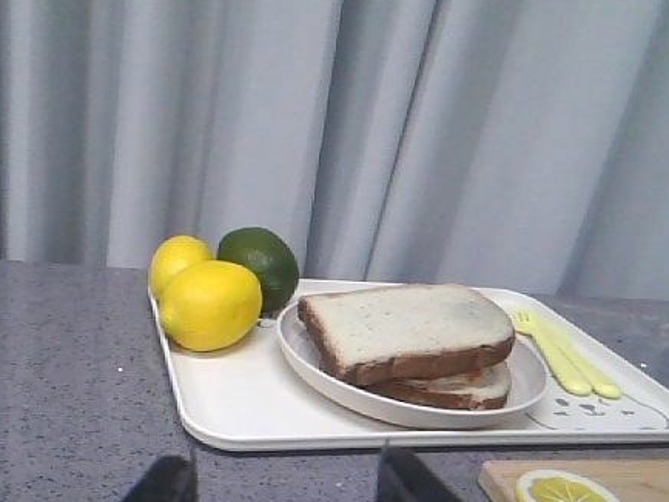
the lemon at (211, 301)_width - 2.9 inches.
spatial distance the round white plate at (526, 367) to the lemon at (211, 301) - 9.5 inches.
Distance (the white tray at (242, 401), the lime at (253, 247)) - 6.4 inches.
